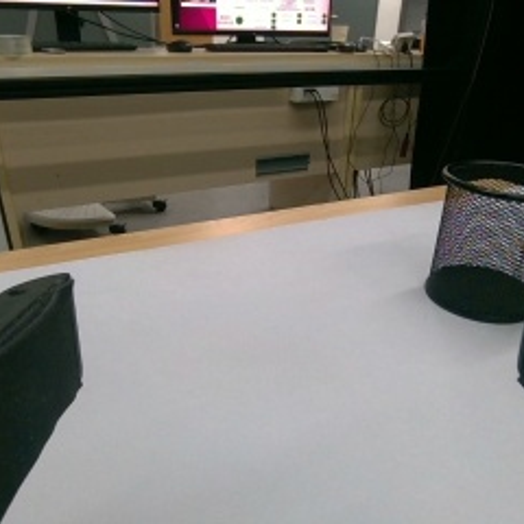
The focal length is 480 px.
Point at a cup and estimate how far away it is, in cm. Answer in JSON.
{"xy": [507, 199], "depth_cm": 30.2}
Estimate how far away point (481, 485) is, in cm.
21.8
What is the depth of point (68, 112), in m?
1.31
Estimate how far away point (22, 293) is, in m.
0.08
